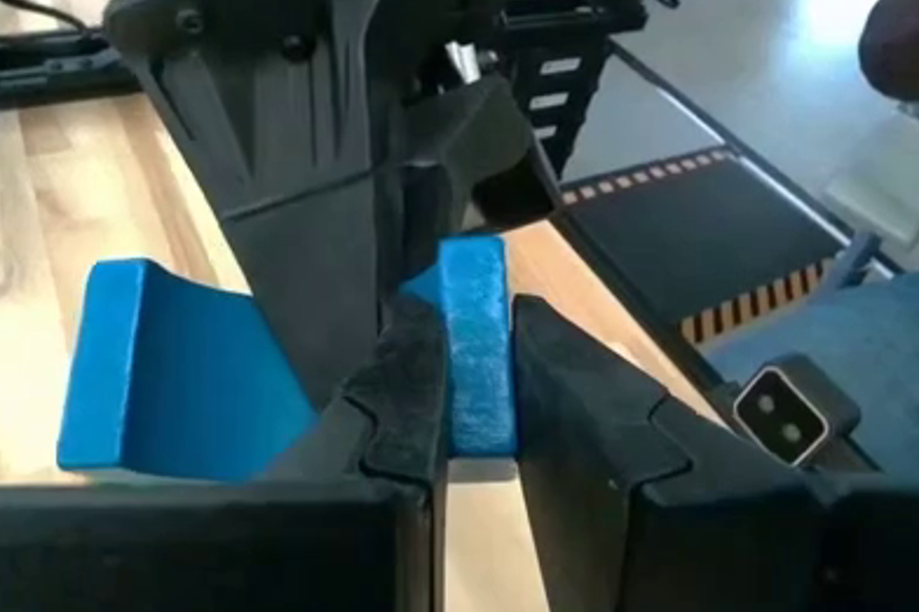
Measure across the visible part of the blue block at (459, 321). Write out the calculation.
Real size ≈ 2.9 cm
Endpoints: (452, 239), (473, 457)
Size in the image = √((473 - 452)² + (457 - 239)²) = 219 px
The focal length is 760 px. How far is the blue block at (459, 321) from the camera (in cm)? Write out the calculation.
Distance = focal length · real size / size in the image = 760 · 2.9 / 219 = 10.1 cm
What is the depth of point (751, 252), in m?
1.784
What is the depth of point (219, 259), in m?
0.463
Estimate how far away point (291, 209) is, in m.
0.126
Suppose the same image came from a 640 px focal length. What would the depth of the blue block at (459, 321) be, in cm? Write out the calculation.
Distance = focal length · real size / size in the image = 640 · 2.9 / 219 = 8.5 cm
